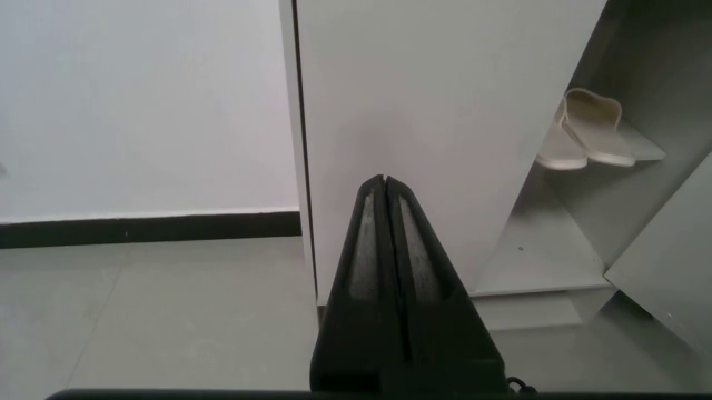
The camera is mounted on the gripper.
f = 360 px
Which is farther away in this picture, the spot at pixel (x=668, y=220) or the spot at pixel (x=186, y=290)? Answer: The spot at pixel (x=186, y=290)
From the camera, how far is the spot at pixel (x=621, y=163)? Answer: 0.430 m
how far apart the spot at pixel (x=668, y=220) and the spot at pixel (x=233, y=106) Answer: 0.625 m
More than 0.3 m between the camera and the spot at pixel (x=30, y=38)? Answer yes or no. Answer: Yes
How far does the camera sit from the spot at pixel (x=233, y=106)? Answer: 0.574 m
